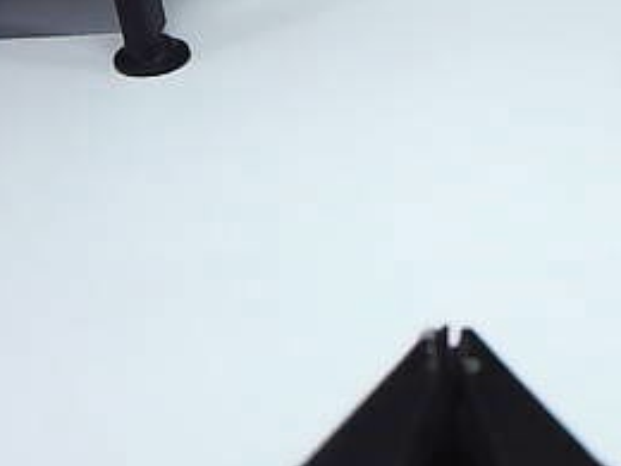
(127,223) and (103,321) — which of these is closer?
(103,321)

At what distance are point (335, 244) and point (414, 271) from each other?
27 mm

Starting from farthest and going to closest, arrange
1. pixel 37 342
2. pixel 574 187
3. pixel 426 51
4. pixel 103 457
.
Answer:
pixel 426 51
pixel 574 187
pixel 37 342
pixel 103 457

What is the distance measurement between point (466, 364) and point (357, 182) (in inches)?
9.11

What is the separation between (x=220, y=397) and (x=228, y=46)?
188mm

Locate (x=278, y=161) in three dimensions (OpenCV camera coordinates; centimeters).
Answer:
(-1.1, -2.4, 36.0)

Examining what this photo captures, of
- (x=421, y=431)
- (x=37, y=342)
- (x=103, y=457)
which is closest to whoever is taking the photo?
(x=421, y=431)

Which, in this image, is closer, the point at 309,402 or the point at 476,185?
the point at 309,402

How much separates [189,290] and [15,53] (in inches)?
6.84

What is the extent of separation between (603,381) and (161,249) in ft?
0.447

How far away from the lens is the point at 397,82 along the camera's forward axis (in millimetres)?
394

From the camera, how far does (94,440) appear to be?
0.274m

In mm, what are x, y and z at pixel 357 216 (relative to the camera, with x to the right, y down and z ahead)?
(14, -5, 332)

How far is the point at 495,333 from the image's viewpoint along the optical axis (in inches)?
11.21

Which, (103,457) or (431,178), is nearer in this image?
(103,457)

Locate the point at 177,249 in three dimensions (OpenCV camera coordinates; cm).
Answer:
(-3.9, 0.5, 32.9)

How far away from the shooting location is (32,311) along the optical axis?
314mm

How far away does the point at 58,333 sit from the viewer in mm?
307

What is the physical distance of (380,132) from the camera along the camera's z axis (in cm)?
36.8

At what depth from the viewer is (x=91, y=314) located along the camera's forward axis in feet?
1.021

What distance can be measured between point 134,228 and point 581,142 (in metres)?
0.145

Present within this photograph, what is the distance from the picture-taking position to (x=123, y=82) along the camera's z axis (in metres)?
0.414

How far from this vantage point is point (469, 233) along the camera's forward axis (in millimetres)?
320
